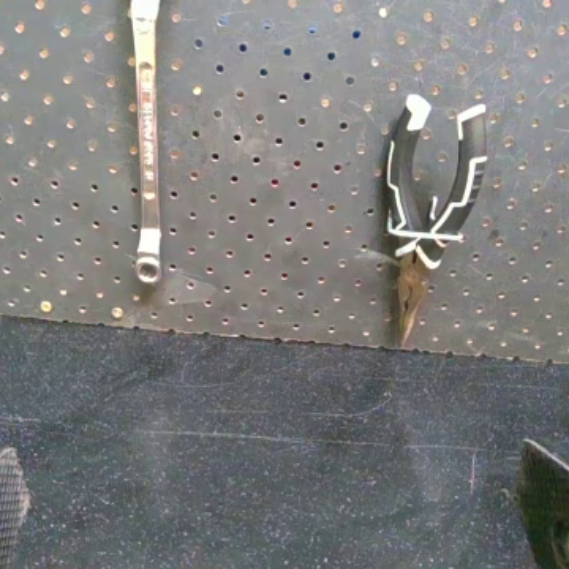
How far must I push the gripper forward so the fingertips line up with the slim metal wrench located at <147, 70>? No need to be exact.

9 inches

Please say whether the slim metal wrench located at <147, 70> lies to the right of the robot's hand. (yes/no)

no

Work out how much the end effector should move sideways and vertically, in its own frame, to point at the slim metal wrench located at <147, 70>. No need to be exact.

left: 3 inches; up: 2 inches

